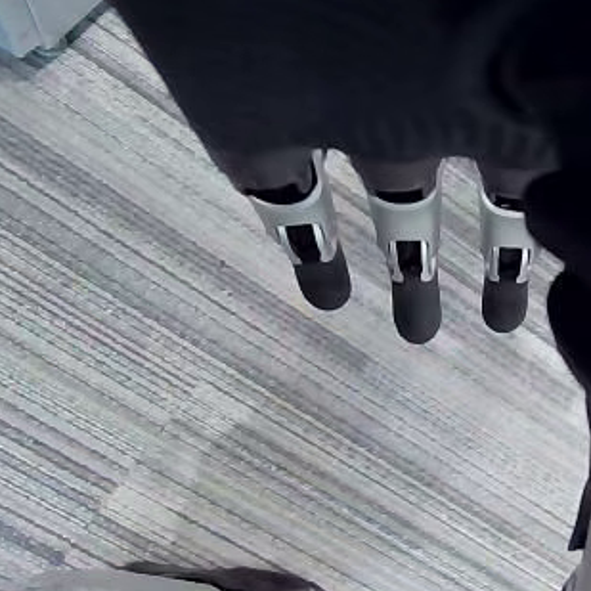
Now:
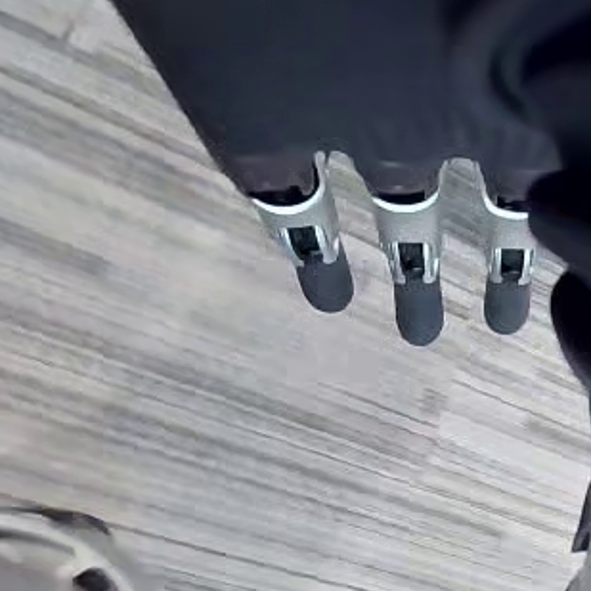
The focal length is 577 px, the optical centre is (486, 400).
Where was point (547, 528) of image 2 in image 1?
out of view
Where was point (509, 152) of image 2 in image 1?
on the gripper
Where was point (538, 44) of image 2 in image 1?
on the gripper
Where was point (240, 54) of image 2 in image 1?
on the gripper
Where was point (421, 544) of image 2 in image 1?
out of view
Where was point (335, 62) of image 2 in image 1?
on the gripper
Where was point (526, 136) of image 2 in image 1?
on the gripper
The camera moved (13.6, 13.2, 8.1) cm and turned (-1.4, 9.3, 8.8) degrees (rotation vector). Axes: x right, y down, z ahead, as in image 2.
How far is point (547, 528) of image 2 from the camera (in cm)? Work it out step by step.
In image 1: out of view, so can't triangulate
Depth by eye ~ 59.8 cm
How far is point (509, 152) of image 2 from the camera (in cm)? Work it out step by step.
In image 1: it moves with the camera, so can't triangulate
Depth by eye ~ 7.9 cm
